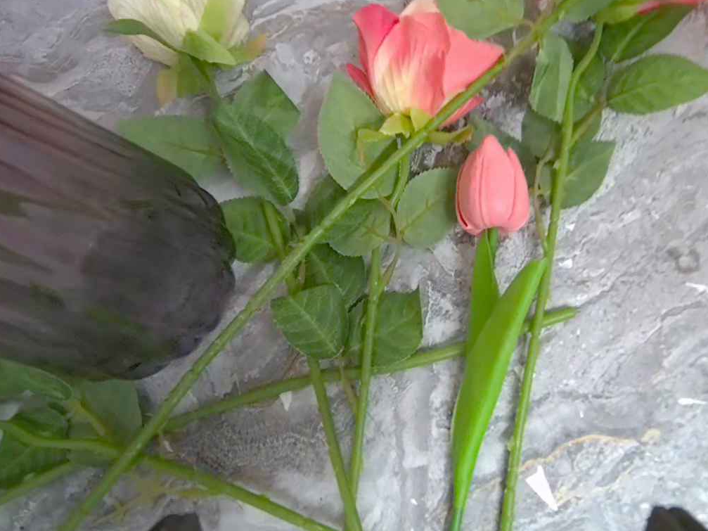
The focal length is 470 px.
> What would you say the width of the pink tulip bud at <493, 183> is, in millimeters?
Somewhere near 33 mm.
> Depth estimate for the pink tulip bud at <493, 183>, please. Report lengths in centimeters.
Its depth is about 22.1 cm.
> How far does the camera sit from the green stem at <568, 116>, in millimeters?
Roughly 246 mm.
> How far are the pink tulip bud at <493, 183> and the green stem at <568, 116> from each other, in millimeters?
roughly 62 mm
